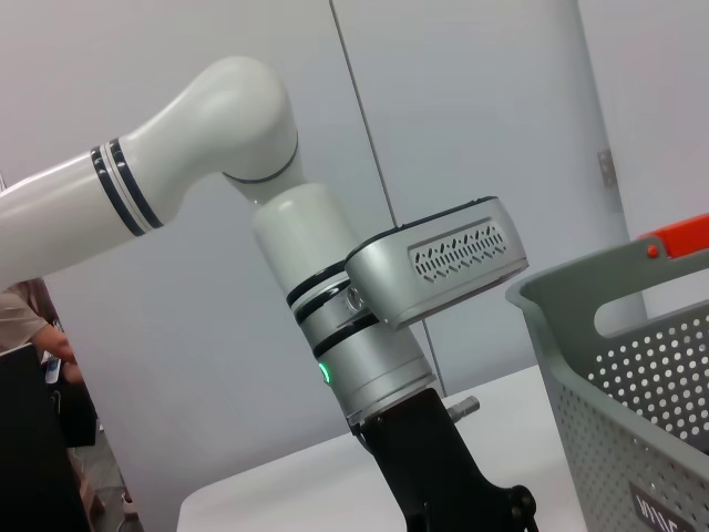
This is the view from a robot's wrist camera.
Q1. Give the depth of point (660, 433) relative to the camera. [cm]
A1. 30.6 centimeters or so.

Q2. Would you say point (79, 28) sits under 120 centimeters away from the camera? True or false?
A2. true

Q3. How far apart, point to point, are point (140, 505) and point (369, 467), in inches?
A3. Looks like 13.1 inches.

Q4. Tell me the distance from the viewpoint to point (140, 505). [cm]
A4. Depth: 84.3 centimeters.

